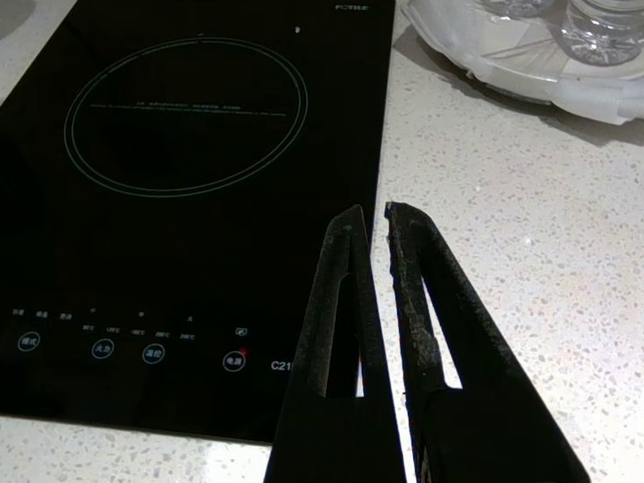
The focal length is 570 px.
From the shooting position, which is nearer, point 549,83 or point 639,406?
point 639,406

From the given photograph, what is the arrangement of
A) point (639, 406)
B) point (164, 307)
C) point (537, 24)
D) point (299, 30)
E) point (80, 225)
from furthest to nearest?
1. point (299, 30)
2. point (537, 24)
3. point (80, 225)
4. point (164, 307)
5. point (639, 406)

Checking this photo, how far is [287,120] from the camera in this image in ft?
1.425

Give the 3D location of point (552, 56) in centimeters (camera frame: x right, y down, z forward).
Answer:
(17.2, -13.9, 42.5)

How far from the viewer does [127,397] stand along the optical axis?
30.8 cm

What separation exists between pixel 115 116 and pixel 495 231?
297mm

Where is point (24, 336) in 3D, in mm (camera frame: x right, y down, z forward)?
(-171, 55, 334)

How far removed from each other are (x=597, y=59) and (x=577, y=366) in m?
0.240

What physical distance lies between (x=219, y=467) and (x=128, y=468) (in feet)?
0.151

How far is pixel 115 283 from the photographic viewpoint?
0.352 metres

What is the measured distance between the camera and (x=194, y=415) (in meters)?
0.299

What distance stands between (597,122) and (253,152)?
25.8 cm

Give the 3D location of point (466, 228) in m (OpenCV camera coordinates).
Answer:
(0.093, -0.008, 0.371)

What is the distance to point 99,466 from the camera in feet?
0.957

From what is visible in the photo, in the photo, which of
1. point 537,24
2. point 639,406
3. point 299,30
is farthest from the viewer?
point 299,30

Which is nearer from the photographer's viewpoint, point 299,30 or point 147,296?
point 147,296

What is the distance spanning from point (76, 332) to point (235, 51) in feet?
0.902

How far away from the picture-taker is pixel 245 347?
1.053ft

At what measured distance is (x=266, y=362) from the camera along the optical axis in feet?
1.034

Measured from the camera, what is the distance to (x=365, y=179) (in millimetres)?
393

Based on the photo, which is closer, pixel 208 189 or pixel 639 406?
pixel 639 406

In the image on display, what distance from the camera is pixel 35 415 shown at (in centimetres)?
30.5

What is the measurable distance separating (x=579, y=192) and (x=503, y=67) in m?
0.106
